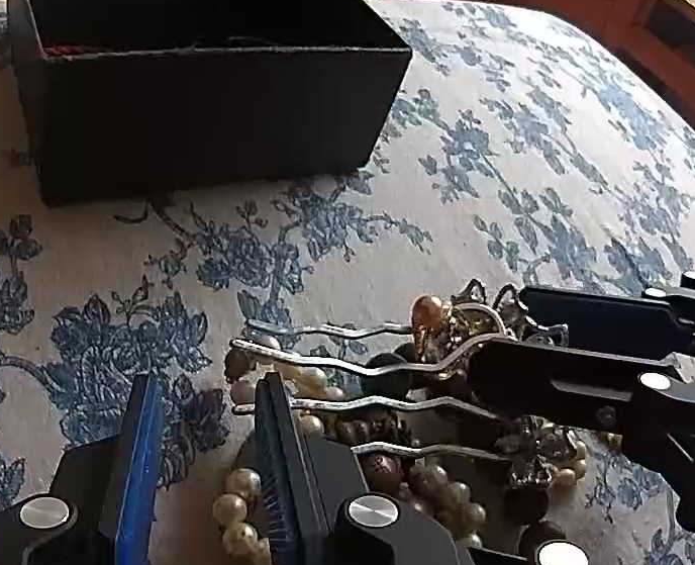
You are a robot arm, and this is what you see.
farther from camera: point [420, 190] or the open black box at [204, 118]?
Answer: point [420, 190]
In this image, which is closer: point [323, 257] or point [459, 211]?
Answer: point [323, 257]
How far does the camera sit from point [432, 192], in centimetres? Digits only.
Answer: 25.4
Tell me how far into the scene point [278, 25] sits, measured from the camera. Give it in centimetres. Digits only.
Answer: 27.0
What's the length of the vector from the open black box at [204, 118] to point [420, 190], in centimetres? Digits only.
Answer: 10.1
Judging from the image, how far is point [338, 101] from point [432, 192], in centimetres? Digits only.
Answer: 6.5
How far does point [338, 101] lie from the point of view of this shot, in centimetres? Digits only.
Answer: 20.8
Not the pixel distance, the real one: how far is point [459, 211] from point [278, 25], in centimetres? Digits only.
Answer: 11.9
